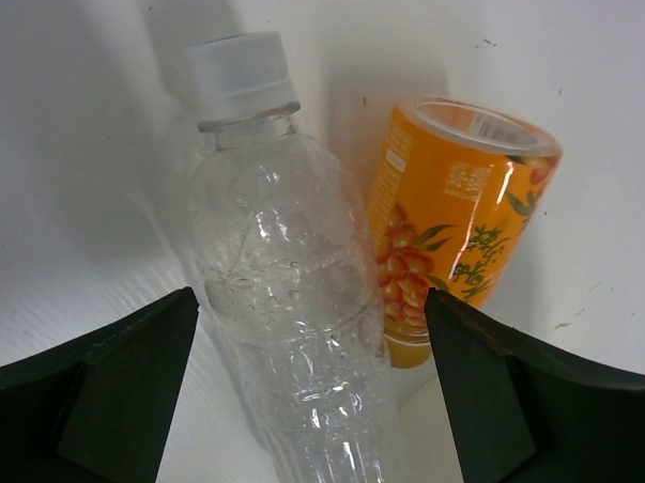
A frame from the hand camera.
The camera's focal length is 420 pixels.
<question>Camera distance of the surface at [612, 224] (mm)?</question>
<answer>302</answer>
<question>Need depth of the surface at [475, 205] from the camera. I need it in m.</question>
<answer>0.138</answer>
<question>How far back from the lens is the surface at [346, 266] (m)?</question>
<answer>0.141</answer>
